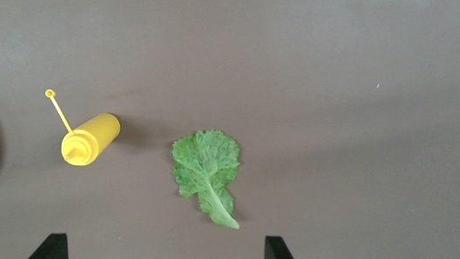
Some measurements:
If a person nudged the yellow squeeze bottle into line with the gripper, toward which side of the image would they nudge it?
A. left
B. right
B
From the gripper's fingertips, is the leaf at most 23 centimetres away in a straight line?
A. No
B. Yes
A
